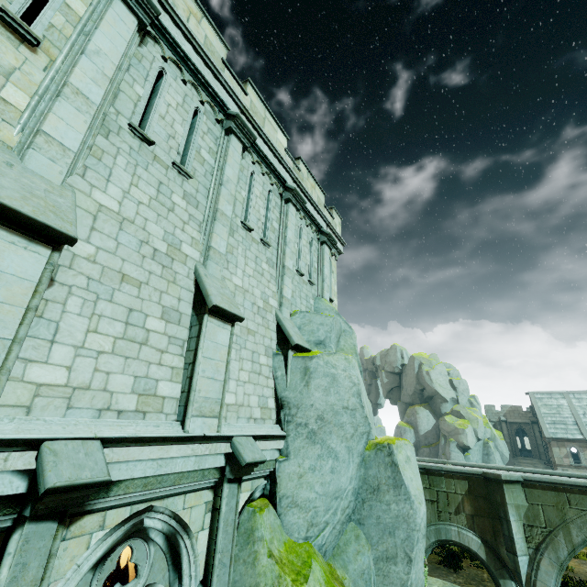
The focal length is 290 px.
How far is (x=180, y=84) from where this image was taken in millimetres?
7238

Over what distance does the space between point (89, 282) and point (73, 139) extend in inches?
90.0

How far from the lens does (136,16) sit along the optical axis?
606 cm

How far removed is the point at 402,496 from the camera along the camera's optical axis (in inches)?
292

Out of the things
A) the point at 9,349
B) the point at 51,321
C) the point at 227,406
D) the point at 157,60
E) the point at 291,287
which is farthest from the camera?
the point at 291,287

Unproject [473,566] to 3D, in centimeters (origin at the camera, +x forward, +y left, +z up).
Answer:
(1562, -959, -1453)

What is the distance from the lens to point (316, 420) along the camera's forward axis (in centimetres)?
765

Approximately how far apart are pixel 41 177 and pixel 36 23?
110 inches

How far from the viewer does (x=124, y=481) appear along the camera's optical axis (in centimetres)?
410

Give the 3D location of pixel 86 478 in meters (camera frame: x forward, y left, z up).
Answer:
(3.26, 2.30, -2.05)

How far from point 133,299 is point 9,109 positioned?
3078 mm

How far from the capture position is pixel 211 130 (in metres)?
7.99

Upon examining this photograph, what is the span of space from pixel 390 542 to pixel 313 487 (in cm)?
230

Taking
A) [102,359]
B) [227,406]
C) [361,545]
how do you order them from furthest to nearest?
[361,545], [227,406], [102,359]

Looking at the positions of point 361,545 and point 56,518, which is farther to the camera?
point 361,545

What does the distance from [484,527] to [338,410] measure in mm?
12555

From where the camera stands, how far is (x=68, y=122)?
457 cm

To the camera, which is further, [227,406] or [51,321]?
[227,406]

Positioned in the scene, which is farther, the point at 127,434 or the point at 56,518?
the point at 127,434

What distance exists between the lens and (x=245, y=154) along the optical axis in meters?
9.29

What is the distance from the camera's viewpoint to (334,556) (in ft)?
22.9

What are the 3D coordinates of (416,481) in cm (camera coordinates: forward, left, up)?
(782, -329, -500)

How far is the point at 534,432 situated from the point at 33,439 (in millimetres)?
55624
